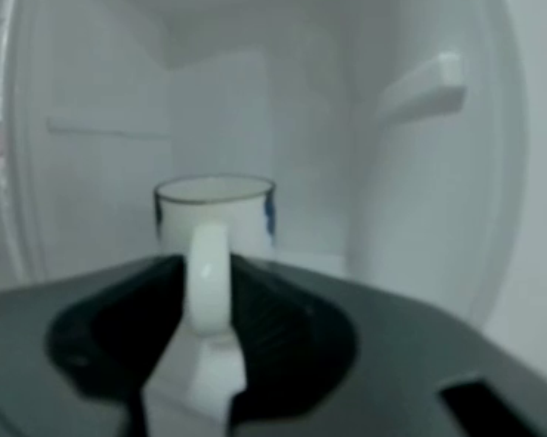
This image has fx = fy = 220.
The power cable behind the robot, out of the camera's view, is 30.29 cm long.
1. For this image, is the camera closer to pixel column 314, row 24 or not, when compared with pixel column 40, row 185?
No
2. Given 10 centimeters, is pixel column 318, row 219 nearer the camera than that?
No
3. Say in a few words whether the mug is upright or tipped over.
upright
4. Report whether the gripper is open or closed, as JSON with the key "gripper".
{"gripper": "closed"}
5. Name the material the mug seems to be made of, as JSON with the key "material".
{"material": "ceramic"}
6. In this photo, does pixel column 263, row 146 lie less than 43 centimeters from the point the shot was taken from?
Yes
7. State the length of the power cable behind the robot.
The power cable behind the robot is 30.29 cm long.
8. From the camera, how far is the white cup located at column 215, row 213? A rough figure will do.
11 centimeters
